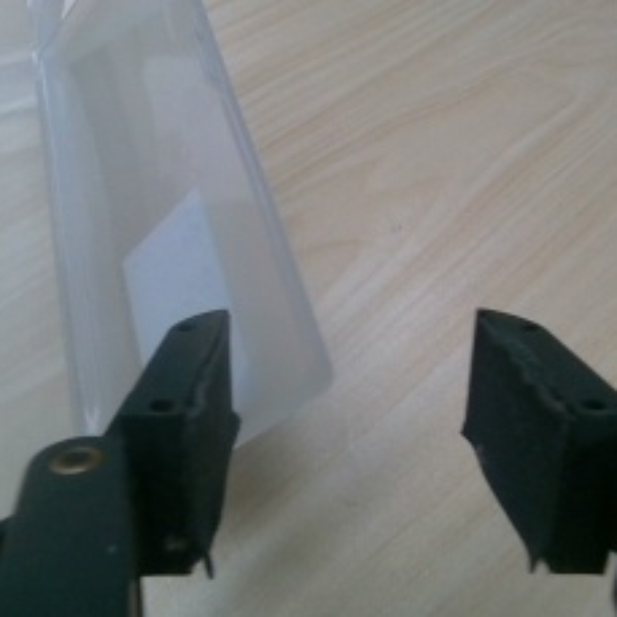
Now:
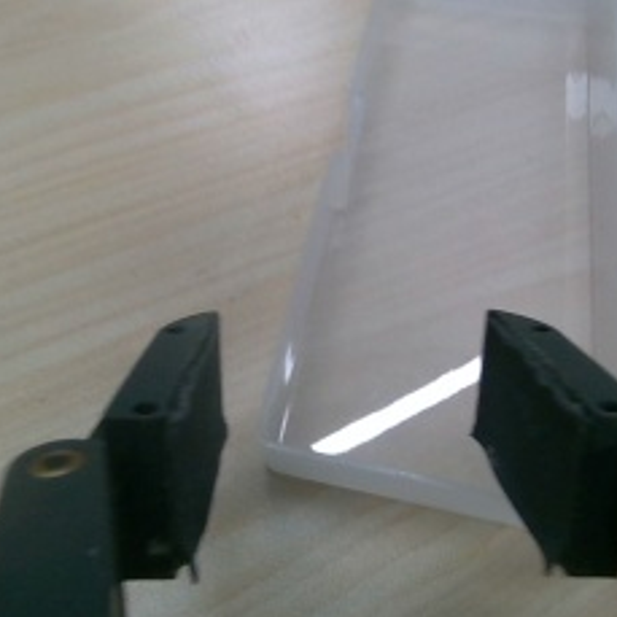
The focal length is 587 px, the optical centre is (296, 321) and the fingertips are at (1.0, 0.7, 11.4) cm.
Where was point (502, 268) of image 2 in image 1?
[8, 379]
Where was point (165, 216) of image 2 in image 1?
out of view
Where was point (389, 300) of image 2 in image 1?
out of view
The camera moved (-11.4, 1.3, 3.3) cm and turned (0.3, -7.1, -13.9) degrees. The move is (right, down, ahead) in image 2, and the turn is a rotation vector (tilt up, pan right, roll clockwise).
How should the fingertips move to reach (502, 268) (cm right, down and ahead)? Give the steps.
In image 1: (8, 379)
Lens distortion: small
Corrected for the turn = (8, 379) rotated by (-0.3, 7.1, 13.9) degrees = (87, 320)
Disparity in x = 87 - 502 = -415 px
Pixels from centre = 87 - 296 = -209 px
Depth = (focal length × move right - pixels from centre × move ahead) / disparity = (587 × (-11.4) - (-209) × 3.3) / (-415) = (-6691.8 - (-689.7)) / (-415) = -6002.1 / (-415) = 14.5 cm
Right of the camera = (x - centre x) × depth / focal length = (502 - 296) × 14.5 / 587 = 5.1 cm
Down from the camera = (y - centre y) × depth / focal length = (268 - 321) × 14.5 / 587 = -1.3 cm
From the fingertips = (right, down, depth) - fingertips = (5.1, -1.3, 14.5) - (1.0, 0.7, 11.4) = (4.1, -2.0, 3.1) cm
Is that point where the fingertips would close? no
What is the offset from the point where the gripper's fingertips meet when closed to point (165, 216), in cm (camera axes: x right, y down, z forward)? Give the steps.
In image 1: out of view, so can't triangulate
Depth by eye ≈ 15.4 cm
Right of the camera = (x - centre x) × depth / focal length = (165 - 296) × 15.4 / 587 = -3.4 cm
Down from the camera = (y - centre y) × depth / focal length = (216 - 321) × 15.4 / 587 = -2.8 cm
From the fingertips = (right, down, depth) - fingertips = (-3.4, -2.8, 15.4) - (1.0, 0.7, 11.4) = (-4.4, -3.5, 4.0) cm
Is that point where the fingertips would close? no
